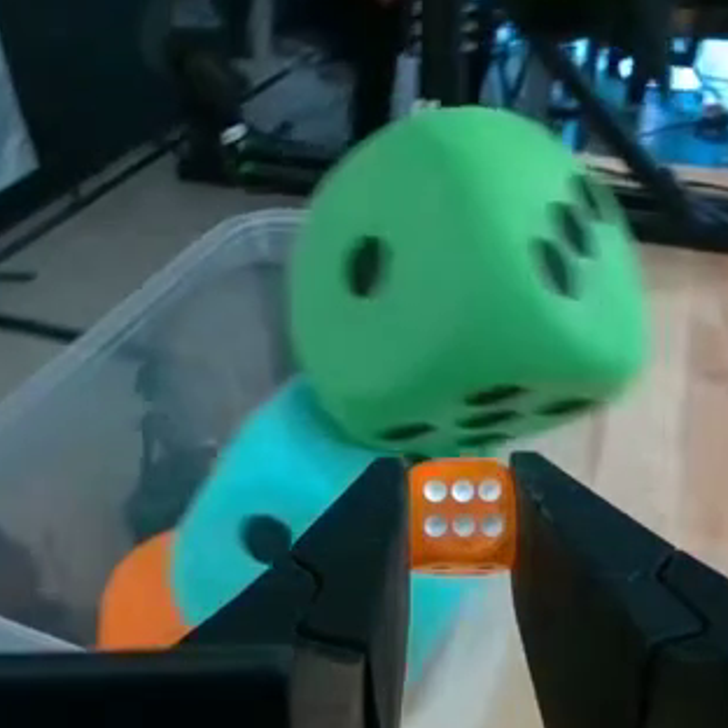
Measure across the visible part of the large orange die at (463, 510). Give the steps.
Physical span ≈ 1.5 cm
Opposite edges: (463, 458), (463, 572)
Apparent span = 572 − 458 = 114 px
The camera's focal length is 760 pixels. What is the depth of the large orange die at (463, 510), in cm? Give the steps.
Distance = focal length × physical span ÷ apparent span = 760 × 1.5 ÷ 114 = 10.0 cm
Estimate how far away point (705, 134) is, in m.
2.67
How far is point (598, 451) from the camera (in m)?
0.46
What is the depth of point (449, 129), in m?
0.20
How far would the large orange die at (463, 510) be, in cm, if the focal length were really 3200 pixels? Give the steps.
Distance = focal length × physical span ÷ apparent span = 3200 × 1.5 ÷ 114 = 42.1 cm
